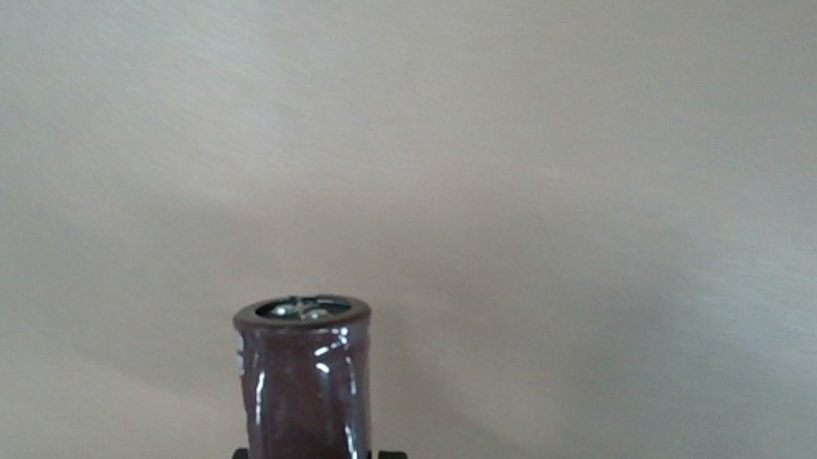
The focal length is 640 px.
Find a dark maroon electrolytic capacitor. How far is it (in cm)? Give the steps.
Location: (304, 344)
Edge pixels: (251, 449), (369, 445)
Apparent size = sqrt((369 - 251)**2 + (449 - 445)**2) = 118 px
Physical size ~ 2.6 cm
Distance from the camera = focal length * physical size / apparent size = 640 * 2.6 / 118 = 14.1 cm
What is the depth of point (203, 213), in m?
0.207
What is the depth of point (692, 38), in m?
0.192
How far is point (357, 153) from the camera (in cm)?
20.2
